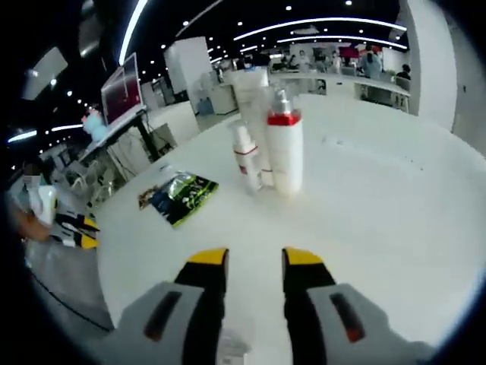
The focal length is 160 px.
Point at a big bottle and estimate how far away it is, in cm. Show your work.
Position in the image: (285, 152)
Edge pixels: (267, 142), (302, 141)
Apparent size = sqrt((302 - 267)^2 + (142 - 141)^2) = 35 px
Actual size ≈ 4.5 cm
Distance from the camera = focal length * actual size / apparent size = 160 * 4.5 / 35 = 20.6 cm
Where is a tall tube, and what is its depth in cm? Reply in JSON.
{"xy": [249, 95], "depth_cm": 18.8}
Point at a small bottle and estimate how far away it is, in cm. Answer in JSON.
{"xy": [247, 160], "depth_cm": 22.1}
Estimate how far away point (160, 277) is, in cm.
16.4
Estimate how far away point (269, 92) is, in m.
0.17
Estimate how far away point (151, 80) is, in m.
3.92
